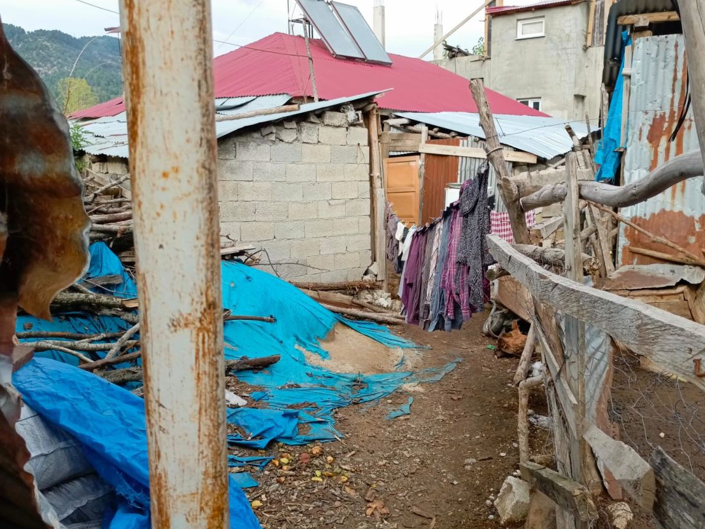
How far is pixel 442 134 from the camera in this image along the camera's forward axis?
11655mm

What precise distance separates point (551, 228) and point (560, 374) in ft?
11.6

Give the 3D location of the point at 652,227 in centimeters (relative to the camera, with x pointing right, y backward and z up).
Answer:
(301, -592, 37)

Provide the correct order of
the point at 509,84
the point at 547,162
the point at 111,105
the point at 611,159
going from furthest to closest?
the point at 509,84 → the point at 111,105 → the point at 547,162 → the point at 611,159

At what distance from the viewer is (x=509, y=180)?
143 inches

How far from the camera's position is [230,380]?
554 centimetres

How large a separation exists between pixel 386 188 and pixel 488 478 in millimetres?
8888

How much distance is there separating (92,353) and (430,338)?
168 inches

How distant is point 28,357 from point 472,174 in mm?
9857

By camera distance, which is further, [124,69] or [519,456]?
[519,456]

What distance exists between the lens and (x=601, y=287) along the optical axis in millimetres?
5522

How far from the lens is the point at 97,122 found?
1376 cm

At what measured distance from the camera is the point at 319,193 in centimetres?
878

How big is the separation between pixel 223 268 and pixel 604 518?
15.7 feet

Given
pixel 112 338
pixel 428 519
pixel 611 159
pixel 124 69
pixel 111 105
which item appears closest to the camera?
pixel 124 69

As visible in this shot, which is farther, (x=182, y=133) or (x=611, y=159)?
(x=611, y=159)

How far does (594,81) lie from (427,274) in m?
15.5

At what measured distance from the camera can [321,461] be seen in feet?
14.5

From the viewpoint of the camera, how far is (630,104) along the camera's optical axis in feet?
19.5

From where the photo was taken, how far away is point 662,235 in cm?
586

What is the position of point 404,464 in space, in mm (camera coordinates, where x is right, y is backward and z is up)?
(394, -4518, -1499)

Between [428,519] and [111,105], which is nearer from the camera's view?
[428,519]

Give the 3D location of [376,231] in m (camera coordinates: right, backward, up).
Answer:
(0.37, -9.41, 0.52)
